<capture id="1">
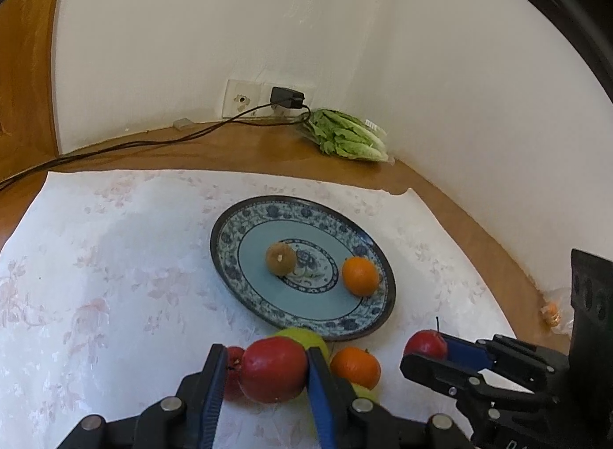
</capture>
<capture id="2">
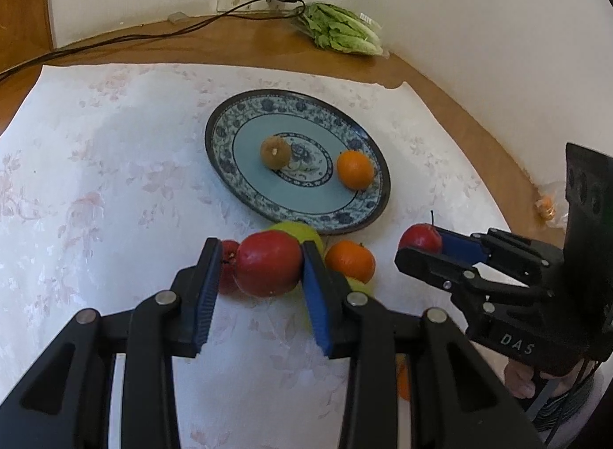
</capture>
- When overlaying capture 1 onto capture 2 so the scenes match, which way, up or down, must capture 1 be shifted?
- Up
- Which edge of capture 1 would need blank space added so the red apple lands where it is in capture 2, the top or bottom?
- Bottom
